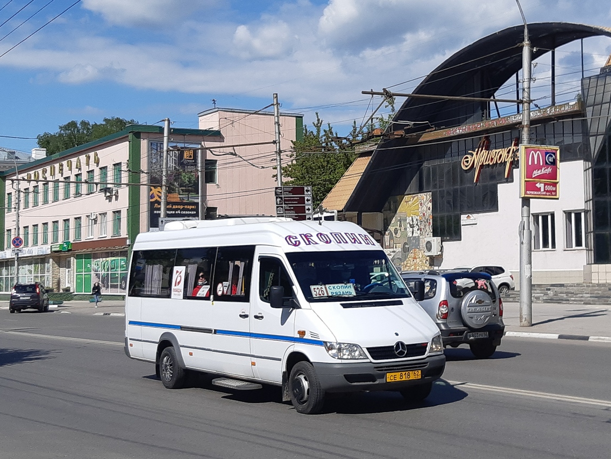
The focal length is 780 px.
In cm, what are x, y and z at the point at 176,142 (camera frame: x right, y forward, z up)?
(-900, 5453, 604)

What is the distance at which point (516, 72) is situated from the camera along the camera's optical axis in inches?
1664

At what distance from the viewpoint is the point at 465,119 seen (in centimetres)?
4351

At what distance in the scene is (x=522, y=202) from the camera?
23.0 metres

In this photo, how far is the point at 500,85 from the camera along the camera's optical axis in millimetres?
42951

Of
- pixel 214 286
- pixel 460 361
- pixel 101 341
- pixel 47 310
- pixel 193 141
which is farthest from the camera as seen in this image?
pixel 193 141

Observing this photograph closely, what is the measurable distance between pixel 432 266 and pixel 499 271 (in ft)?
21.4

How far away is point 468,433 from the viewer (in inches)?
318

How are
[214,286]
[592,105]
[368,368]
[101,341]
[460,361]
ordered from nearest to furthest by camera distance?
[368,368] < [214,286] < [460,361] < [101,341] < [592,105]

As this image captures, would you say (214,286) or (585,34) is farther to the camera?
(585,34)

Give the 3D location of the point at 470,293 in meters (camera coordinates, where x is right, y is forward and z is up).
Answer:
(3.15, 14.98, -1.22)

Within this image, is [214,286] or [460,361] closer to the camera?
[214,286]

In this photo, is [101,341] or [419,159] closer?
[101,341]

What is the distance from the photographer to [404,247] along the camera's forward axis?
4674cm

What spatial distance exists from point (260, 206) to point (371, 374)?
1987 inches

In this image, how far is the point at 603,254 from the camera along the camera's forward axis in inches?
1406

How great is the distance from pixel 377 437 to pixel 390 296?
229cm

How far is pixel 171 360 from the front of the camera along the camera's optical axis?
11.9 meters

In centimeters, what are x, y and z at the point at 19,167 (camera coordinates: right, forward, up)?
(-2654, 7270, 577)

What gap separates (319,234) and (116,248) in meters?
46.8

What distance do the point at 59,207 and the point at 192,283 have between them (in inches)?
2206

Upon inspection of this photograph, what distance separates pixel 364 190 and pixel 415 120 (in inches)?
194

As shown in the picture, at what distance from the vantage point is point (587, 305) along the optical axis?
32674 millimetres
